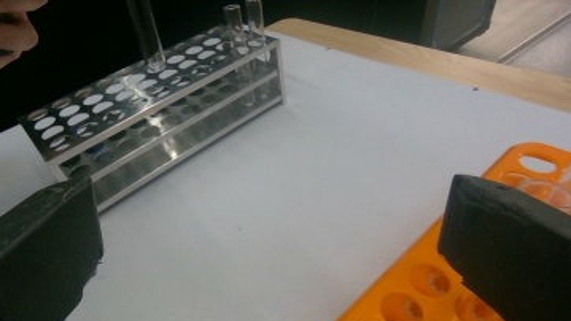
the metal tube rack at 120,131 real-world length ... 242 millimeters
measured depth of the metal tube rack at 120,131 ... 285 millimeters
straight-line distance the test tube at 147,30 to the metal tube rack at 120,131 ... 85 millimeters
